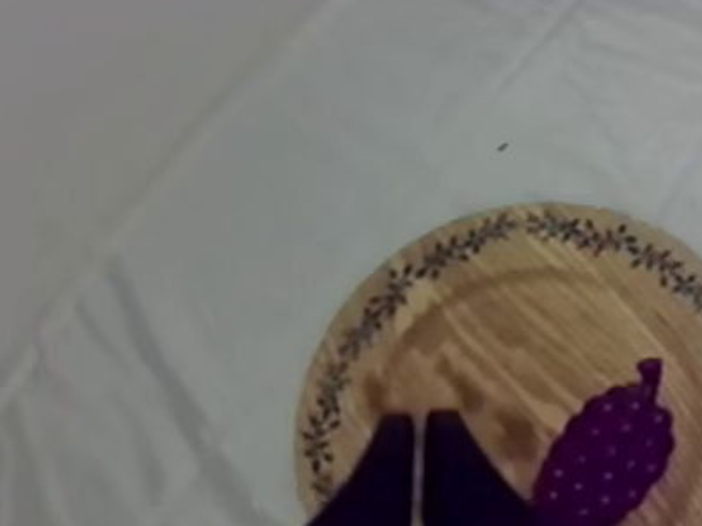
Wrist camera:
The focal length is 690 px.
1. Estimate the distance between the camera and the grapes at (608, 459).
0.386 m
2. Could you estimate how far the surface at (210, 494) is from the camera?
0.494 m
3. What depth would a depth sensor at the camera report for the surface at (420, 409)?
0.471 m
4. depth check: the surface at (599, 315) vs the surface at (141, 2), which is farther
the surface at (141, 2)
5. Please tell me the depth of the surface at (516, 223) as seen from the camera.
0.509 m
